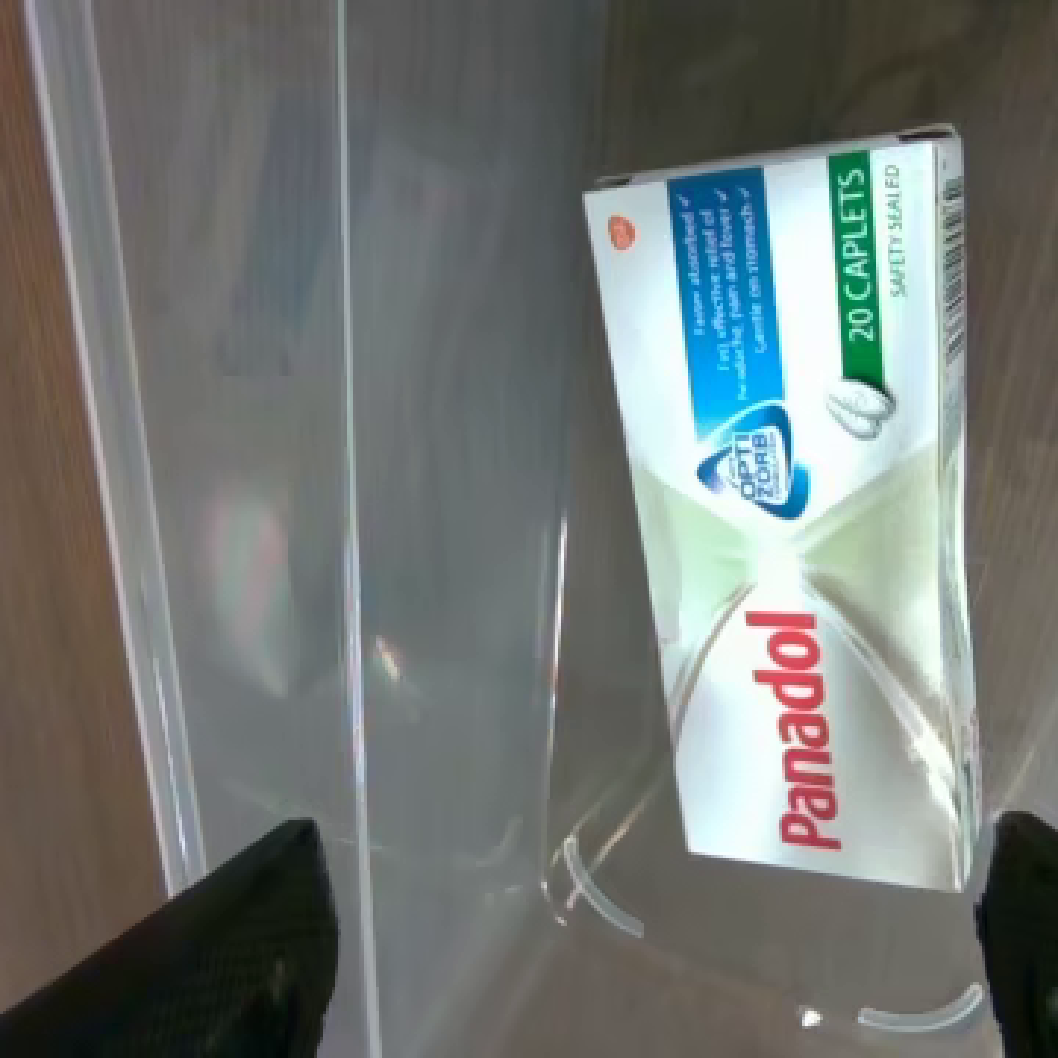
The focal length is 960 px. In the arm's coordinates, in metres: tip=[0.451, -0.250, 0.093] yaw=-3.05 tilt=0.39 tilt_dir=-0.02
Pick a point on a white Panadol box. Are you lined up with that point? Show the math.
White Panadol box: pixel (777, 260)
Where the gripper would land: (812, 601)
Error right in the picture ≈ -0.008 m
Error up in the picture ≈ 0.051 m
Picture right, in the arm's axes = (cos(yaw), sin(yaw)) = (cos(-3.05), sin(-3.05)) = (-0.996, -0.091)
Picture up, in the arm's axes = (-sin(yaw), cos(yaw)) = (0.091, -0.996)
Move = error right × picture right + error up × picture up = -0.008 × (-0.996, -0.091) + 0.051 × (0.091, -0.996) = (0.013, -0.050) m
Target = tip + move = (0.451, -0.250) + (0.013, -0.050) = (0.464, -0.300) m
Length of the move = √(0.013² + (-0.050)²) = 0.052 m
Lined up (within 0.02 m)? 0.052 ≥ 0.02, so no
